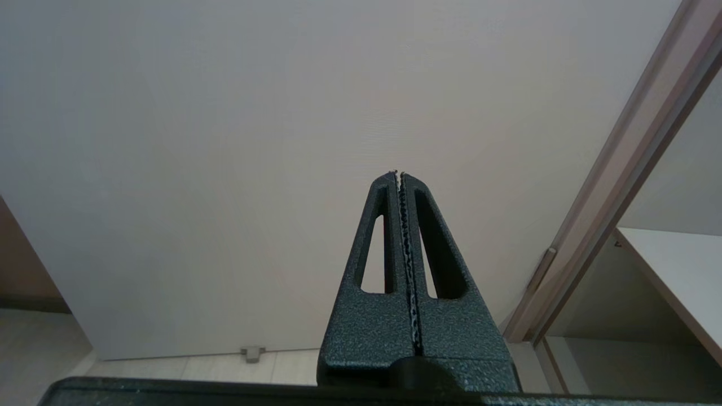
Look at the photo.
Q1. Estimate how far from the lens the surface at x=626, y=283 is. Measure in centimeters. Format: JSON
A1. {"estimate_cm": 69.8}

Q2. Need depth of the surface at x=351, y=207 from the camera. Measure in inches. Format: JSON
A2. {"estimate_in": 23.3}

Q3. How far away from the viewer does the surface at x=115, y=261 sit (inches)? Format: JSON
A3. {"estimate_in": 24.9}

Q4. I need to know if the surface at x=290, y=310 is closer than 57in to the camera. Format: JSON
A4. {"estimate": true}

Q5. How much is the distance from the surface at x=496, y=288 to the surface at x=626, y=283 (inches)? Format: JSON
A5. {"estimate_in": 9.7}

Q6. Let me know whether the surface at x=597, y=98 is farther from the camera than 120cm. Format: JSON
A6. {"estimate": false}

